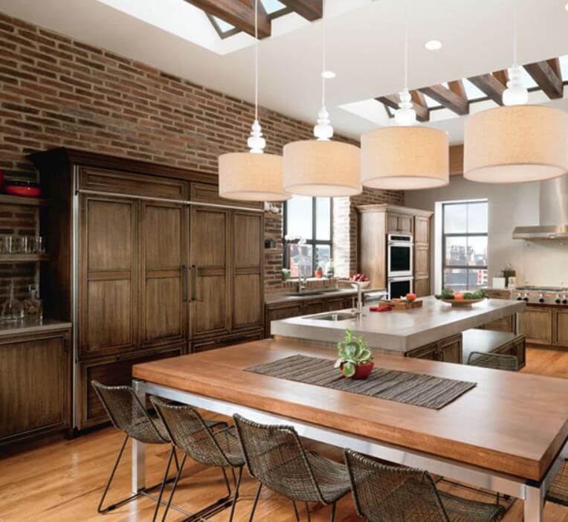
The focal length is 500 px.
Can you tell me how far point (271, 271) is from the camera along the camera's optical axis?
6500 millimetres

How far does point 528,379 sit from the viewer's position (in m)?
2.55

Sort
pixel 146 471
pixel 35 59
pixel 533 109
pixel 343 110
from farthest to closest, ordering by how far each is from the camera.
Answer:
1. pixel 343 110
2. pixel 35 59
3. pixel 146 471
4. pixel 533 109

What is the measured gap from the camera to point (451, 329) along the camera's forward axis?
3959 millimetres

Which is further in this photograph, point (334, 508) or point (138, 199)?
point (138, 199)

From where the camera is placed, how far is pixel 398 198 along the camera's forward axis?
376 inches

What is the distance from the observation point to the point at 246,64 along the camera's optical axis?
16.1ft

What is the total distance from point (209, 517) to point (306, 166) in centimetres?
193

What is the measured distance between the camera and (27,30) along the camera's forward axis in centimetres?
402

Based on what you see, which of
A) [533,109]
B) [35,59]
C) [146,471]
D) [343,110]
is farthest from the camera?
[343,110]

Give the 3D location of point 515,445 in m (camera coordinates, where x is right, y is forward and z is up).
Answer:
(0.77, 1.66, -0.61)

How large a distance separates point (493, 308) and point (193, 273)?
9.49 ft

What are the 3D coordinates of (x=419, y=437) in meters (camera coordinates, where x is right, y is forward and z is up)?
(0.48, 1.78, -0.63)

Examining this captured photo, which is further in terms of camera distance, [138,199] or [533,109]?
[138,199]

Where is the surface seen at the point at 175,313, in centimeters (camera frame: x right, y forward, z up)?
(-97, 451, -47)

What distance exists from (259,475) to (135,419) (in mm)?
910

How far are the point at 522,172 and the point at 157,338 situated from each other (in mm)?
3188

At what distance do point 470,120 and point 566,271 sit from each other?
695cm

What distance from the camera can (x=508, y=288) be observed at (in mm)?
7977

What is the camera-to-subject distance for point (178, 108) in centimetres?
525

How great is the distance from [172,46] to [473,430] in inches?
161

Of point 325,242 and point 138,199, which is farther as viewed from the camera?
point 325,242

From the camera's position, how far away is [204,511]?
9.01 ft
